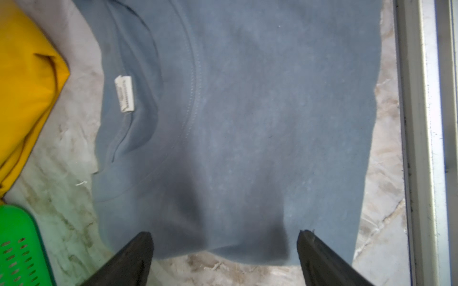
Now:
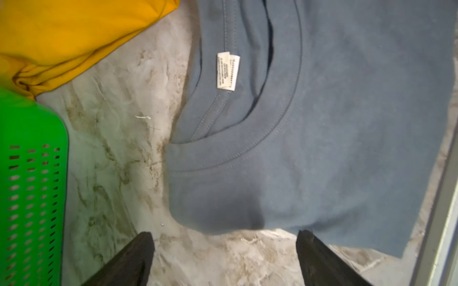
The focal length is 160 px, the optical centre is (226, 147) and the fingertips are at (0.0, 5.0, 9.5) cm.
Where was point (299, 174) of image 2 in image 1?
[207, 193]
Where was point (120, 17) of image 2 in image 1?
[23, 108]
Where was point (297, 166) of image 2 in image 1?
[203, 185]
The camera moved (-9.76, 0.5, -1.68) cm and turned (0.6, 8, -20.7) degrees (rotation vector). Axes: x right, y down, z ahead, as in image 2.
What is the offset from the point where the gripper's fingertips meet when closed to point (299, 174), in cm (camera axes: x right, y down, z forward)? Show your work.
Match in image 1: (207, 193)
Lens distortion: small
Corrected for the turn = (207, 193) rotated by (-0.6, -8, 20.7) degrees = (168, 182)
Disparity in x = 168 - 299 = -131 px
Pixels from centre = 168 - 226 = -58 px
Depth = (focal length * move right - pixels from centre * move ahead) / disparity = (160 * (-9.76) - (-58) * (-1.68)) / (-131) = (-1561.6 - 97.44) / (-131) = -1659.04 / (-131) = 12.7 cm
Right of the camera = (x - centre x) * depth / focal length = (299 - 226) * 12.7 / 160 = 5.8 cm
Down from the camera = (y - centre y) * depth / focal length = (174 - 147) * 12.7 / 160 = 2.1 cm
From the fingertips = (right, down, depth) - fingertips = (5.8, 2.1, 12.7) - (0.0, 5.0, 9.5) = (5.8, -2.9, 3.2) cm
Between the fingers? no
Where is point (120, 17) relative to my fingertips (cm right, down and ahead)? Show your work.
Match in image 1: (23, 108)
Lens distortion: small
Corrected for the turn = (23, 108) rotated by (-0.6, -8, 20.7) degrees = (-11, 14)
Disparity in x = -11 - 120 = -131 px
Pixels from centre = -11 - 226 = -237 px
Depth = (focal length * move right - pixels from centre * move ahead) / disparity = (160 * (-9.76) - (-237) * (-1.68)) / (-131) = (-1561.6 - 398.16) / (-131) = -1959.76 / (-131) = 15.0 cm
Right of the camera ≈ -9.9 cm
Down from the camera ≈ -11.4 cm
From the fingertips = (right, down, depth) - fingertips = (-9.9, -11.4, 15.0) - (0.0, 5.0, 9.5) = (-9.9, -16.4, 5.5) cm
Between the fingers? no
